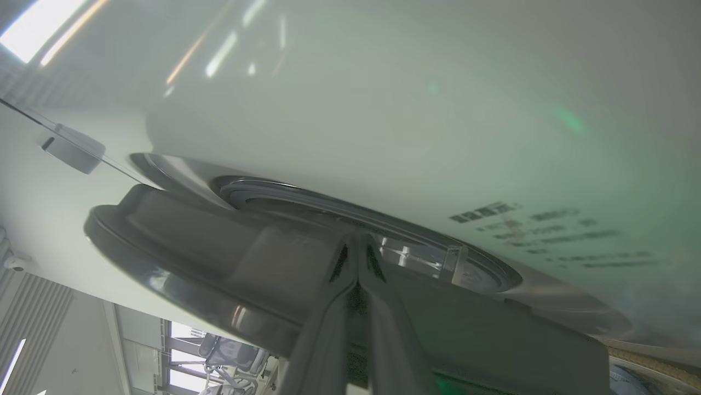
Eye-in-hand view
Depth of the spot at <223, 349> from the viewer? Answer in m. Roughly is fine. Return JSON.
Answer:
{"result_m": 2.3}
Depth of the spot at <177, 352> minus depth of the spot at <235, 354>? Answer in m. Roughly is fine. Return JSON.
Answer:
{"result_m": 0.6}
What is the distance between the spot at <177, 352> and the spot at <223, 349>, measured point to point? Answer in m. Roughly is fine. Return JSON.
Answer:
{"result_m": 1.0}
